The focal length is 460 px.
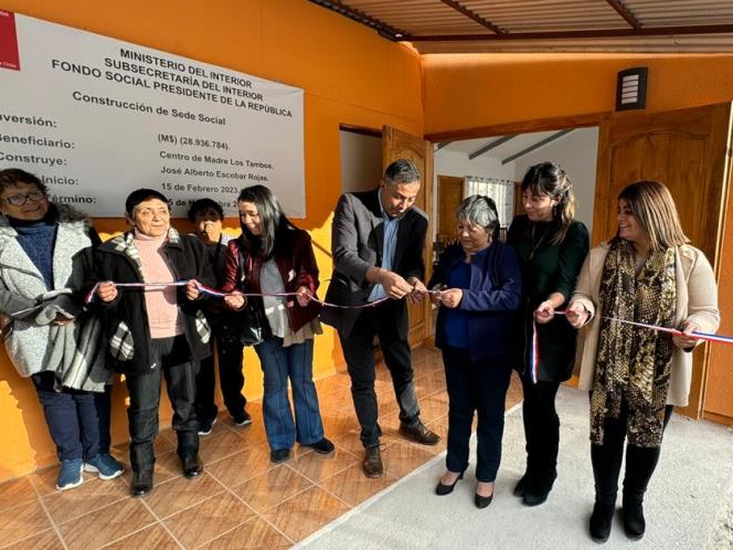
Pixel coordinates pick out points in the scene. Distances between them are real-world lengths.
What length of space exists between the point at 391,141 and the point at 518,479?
2.78 m

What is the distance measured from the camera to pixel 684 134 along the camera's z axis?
295cm

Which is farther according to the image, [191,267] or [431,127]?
[431,127]

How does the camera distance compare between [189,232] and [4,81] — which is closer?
[4,81]

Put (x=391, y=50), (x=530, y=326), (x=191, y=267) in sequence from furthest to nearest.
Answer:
(x=391, y=50)
(x=191, y=267)
(x=530, y=326)

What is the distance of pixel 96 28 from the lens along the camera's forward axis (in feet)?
8.19

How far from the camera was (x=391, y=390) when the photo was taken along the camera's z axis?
11.8 ft

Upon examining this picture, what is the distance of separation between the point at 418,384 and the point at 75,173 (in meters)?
2.77

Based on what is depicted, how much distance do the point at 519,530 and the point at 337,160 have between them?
9.52 feet

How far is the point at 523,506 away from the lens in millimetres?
2163

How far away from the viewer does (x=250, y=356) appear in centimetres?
339

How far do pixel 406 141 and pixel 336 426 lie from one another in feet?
8.42

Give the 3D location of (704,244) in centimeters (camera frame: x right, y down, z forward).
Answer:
(216, -19, 290)

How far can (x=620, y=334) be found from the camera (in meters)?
1.77

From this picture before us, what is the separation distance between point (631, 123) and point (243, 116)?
2.72 meters

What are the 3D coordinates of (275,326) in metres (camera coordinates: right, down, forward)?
(-0.48, 0.27, 2.41)

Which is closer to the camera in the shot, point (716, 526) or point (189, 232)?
point (716, 526)

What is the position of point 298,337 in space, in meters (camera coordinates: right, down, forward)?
(-0.37, 0.34, 2.48)

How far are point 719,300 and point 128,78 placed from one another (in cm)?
393

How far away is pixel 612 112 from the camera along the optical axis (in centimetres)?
341

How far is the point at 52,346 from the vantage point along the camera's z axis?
2238 millimetres

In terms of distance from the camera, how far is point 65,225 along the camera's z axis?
2243 millimetres

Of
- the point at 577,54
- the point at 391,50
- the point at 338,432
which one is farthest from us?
the point at 391,50
